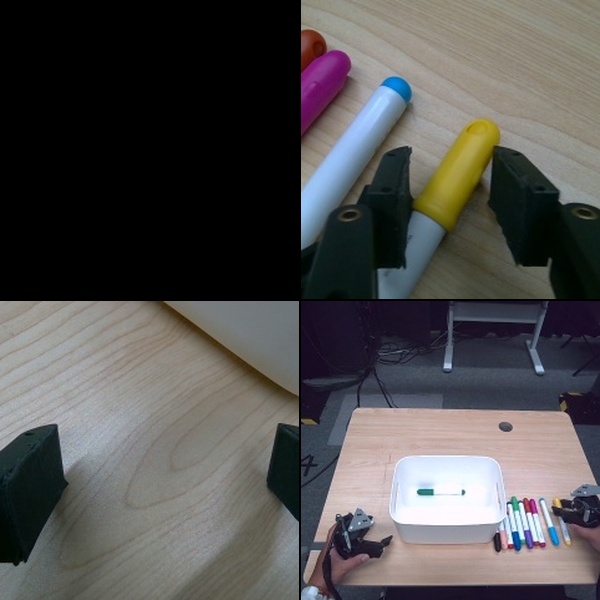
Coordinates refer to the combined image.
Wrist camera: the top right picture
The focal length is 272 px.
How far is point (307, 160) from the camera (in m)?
0.117
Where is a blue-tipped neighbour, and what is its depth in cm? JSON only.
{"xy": [346, 163], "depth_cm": 10.3}
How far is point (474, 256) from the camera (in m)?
0.104
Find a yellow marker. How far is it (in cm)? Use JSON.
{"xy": [458, 178], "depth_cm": 10.3}
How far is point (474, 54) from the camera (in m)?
0.142
